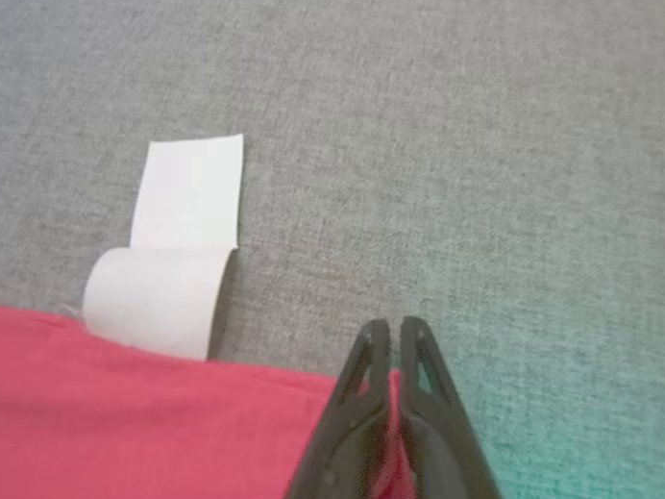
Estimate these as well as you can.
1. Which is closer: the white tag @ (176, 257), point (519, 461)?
point (519, 461)
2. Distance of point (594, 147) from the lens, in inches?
4.9 inches
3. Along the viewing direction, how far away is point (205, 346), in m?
0.105 meters
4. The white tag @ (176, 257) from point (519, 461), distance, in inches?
3.5 inches
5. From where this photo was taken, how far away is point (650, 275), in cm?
10.7 centimeters
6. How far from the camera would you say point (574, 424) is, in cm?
9.3 centimeters
